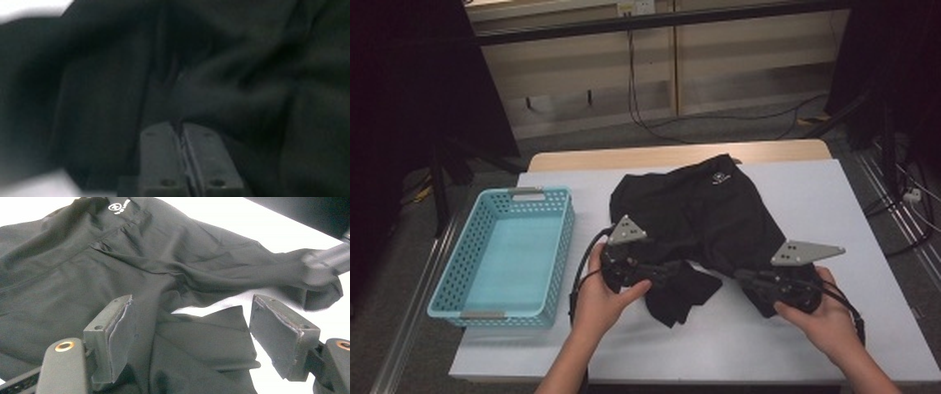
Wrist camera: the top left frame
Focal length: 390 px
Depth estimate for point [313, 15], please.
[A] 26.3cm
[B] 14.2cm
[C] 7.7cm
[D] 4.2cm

[A] 26.3cm

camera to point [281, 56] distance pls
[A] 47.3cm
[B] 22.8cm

[B] 22.8cm

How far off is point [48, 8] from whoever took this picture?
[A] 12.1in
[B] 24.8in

[A] 12.1in

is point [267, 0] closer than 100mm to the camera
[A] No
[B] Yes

[A] No

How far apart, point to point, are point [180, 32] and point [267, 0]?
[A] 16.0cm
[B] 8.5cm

[B] 8.5cm

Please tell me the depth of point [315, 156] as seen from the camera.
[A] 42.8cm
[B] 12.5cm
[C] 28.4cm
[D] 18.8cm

[D] 18.8cm

